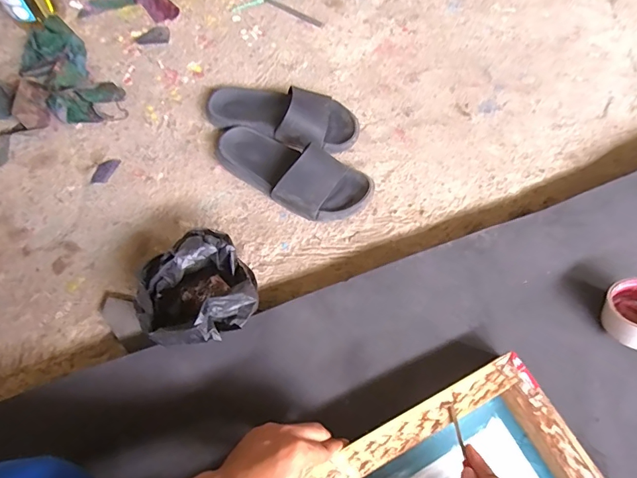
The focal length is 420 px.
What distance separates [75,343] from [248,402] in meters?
0.277

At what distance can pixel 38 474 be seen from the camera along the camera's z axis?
16.73 inches

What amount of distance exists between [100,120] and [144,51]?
0.190 m

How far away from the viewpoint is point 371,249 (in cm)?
68.3

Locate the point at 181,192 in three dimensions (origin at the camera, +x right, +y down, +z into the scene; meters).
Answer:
(-0.237, -0.079, 0.730)

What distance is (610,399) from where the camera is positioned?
1.754ft

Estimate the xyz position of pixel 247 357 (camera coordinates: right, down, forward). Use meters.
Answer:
(-0.094, 0.156, 0.562)

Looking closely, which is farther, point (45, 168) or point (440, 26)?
point (440, 26)

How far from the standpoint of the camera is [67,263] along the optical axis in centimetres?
66.9

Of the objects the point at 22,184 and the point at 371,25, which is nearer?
the point at 22,184

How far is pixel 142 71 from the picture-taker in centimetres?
84.7

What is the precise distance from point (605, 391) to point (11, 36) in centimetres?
121.0

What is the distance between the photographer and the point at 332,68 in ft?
2.791

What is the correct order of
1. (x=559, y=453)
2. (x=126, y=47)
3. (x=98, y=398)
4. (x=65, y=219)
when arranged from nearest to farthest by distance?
(x=559, y=453) < (x=98, y=398) < (x=65, y=219) < (x=126, y=47)

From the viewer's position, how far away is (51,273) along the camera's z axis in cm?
66.1

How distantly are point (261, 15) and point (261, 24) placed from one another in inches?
1.28

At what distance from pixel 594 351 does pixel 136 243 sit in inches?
26.99

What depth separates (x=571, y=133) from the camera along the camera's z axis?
76.6 cm

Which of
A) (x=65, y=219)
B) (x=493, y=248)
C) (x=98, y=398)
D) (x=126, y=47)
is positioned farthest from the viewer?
(x=126, y=47)

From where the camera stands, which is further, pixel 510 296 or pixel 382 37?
pixel 382 37

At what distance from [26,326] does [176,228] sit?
256mm

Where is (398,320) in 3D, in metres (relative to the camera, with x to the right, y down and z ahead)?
(0.110, 0.111, 0.585)

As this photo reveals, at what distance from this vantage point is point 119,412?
1.804 ft
